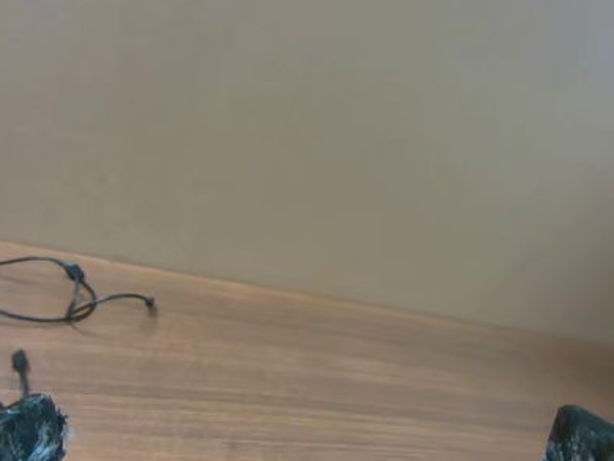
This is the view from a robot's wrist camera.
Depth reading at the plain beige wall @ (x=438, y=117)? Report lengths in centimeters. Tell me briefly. 62.8 cm from the camera.
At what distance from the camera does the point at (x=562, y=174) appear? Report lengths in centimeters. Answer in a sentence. Its depth is about 69.1 cm.
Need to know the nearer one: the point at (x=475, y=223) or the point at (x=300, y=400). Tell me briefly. the point at (x=300, y=400)
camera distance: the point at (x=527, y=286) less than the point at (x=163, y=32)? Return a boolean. False
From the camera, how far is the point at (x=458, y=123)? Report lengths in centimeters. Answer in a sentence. The camera is 63.6 cm from the point at (x=458, y=123).
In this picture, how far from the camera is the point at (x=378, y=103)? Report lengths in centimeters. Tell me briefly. About 60.8 cm.
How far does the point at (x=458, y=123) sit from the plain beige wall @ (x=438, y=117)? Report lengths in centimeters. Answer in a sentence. The distance is about 2.9 cm.
